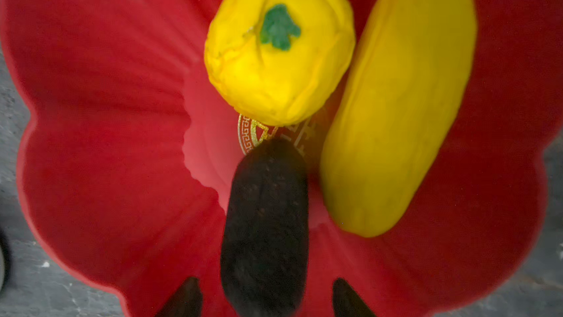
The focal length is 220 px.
- Which is closer to the robot gripper's fingertips: the dark blackish fruit seen at (265, 239), or the red bowl seen at (131, 151)?
= dark blackish fruit
- Which way does the red bowl seen at (131, 151) need to move relative to the camera to reach the round yellow fruit seen at (281, 36), farther or closer?
= closer
- So in this shot, is the long yellow fruit seen at (411, 65) right or left of the round yellow fruit seen at (281, 36)?
= right
